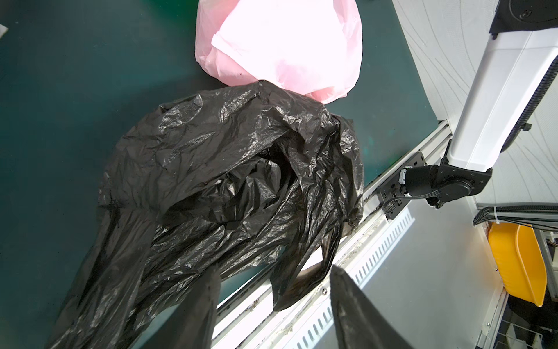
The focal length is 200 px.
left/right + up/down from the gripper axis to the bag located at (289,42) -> 14 mm to the right; 107 mm up
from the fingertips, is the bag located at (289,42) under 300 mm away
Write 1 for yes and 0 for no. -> 1
